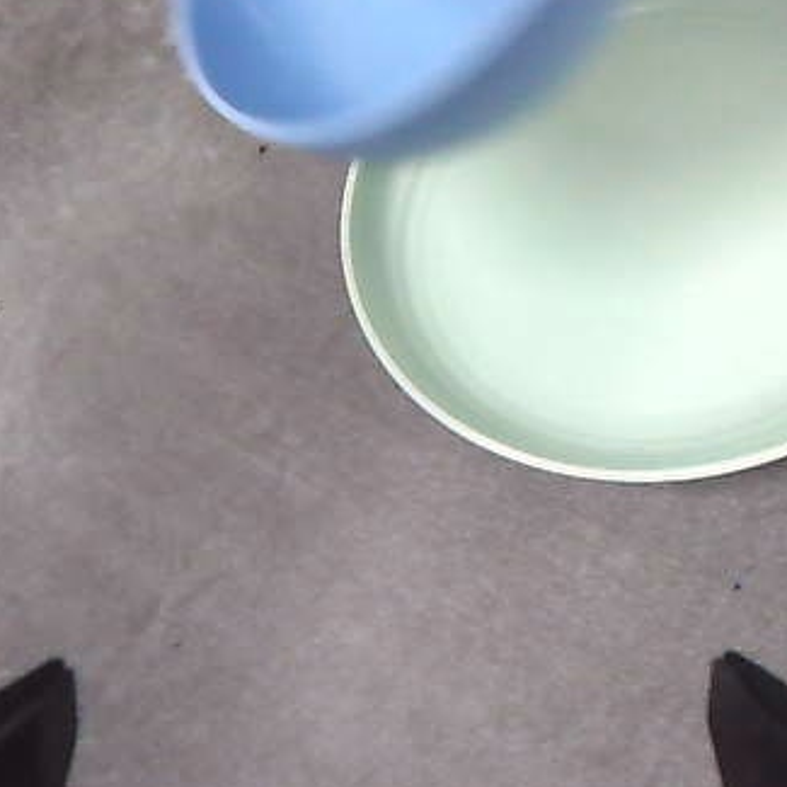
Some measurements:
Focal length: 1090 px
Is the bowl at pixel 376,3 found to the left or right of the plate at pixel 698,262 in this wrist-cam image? Left
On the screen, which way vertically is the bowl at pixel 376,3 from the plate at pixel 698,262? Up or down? Up
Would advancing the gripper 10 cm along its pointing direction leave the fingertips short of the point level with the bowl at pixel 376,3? Yes
